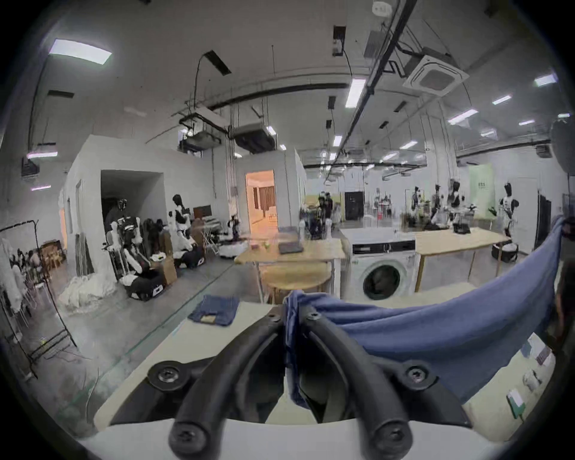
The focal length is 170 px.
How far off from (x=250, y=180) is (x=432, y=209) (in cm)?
651.8

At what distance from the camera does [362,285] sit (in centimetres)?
129.8

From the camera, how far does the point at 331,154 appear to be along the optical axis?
7.845 metres

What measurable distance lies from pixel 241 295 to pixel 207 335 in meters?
1.527

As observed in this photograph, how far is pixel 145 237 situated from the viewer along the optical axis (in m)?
3.386

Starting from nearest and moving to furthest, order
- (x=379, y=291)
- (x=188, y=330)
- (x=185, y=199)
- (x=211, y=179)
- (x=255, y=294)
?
(x=188, y=330) < (x=379, y=291) < (x=255, y=294) < (x=185, y=199) < (x=211, y=179)

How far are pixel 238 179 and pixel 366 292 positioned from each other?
5.981 m

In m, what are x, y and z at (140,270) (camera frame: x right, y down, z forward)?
(-2.162, 0.595, 1.846)

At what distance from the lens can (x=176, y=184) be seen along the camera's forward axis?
414.8 centimetres

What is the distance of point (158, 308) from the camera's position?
5.588 feet

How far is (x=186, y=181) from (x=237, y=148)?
2538 mm

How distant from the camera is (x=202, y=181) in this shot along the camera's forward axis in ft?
17.165

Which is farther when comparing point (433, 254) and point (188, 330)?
point (433, 254)

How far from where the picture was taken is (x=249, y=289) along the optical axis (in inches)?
90.67

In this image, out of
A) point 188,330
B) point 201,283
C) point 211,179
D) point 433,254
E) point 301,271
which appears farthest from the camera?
point 211,179

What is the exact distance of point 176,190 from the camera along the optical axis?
417.8 centimetres

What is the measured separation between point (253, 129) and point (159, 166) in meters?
2.863

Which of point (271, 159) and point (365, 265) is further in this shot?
point (271, 159)

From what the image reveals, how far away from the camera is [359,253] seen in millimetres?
1240

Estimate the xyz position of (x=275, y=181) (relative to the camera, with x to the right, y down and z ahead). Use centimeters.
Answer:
(-43.6, -178.8, 607.7)

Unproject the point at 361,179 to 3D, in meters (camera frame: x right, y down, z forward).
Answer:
(3.387, -2.342, 7.120)

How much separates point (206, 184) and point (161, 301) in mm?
4548
